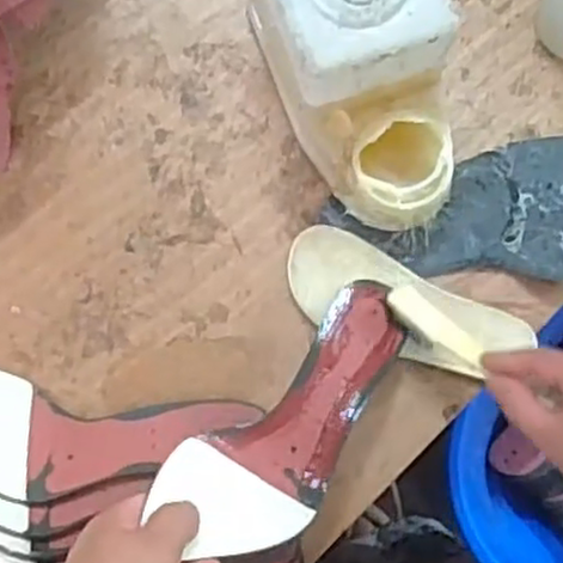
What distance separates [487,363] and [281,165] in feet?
0.684

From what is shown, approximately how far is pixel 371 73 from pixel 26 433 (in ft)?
1.071

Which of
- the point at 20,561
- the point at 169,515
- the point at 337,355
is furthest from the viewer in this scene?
the point at 337,355

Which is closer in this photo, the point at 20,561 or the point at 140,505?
the point at 140,505

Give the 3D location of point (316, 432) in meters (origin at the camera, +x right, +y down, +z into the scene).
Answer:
(0.022, 0.094, 0.528)

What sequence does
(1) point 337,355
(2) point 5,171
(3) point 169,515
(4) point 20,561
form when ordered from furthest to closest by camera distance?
(2) point 5,171, (1) point 337,355, (4) point 20,561, (3) point 169,515

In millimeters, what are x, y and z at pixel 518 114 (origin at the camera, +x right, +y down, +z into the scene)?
(179, -126, 615)

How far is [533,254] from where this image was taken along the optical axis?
0.584 meters

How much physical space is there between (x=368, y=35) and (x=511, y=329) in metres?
0.232

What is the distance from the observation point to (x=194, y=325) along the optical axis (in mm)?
594

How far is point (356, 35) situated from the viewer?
0.495 metres

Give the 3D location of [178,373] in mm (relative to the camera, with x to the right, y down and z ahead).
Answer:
(-72, 65, 590)

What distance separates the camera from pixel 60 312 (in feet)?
1.948

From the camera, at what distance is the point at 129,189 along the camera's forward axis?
0.606 metres

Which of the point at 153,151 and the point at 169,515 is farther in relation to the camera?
the point at 153,151

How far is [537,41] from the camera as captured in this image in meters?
0.623

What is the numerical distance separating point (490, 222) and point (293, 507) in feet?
0.810

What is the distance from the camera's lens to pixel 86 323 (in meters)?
0.593

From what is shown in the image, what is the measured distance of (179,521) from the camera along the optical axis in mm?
415

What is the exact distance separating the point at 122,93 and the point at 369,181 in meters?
0.203

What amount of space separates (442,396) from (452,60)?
0.251 metres

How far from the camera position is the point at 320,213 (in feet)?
1.968

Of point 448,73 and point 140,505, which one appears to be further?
point 448,73
